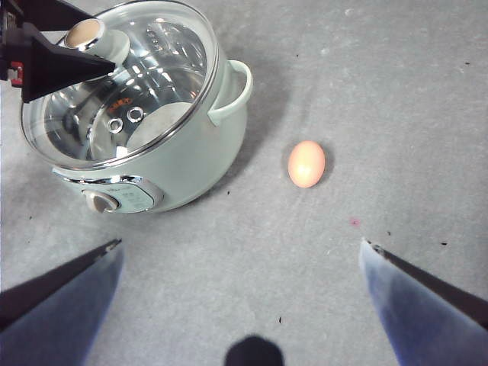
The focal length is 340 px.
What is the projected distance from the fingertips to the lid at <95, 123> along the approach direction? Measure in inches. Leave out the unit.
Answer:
13
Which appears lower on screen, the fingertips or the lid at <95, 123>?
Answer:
the fingertips
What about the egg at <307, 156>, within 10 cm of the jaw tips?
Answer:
no
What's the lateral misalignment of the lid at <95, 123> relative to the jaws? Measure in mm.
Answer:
left 198
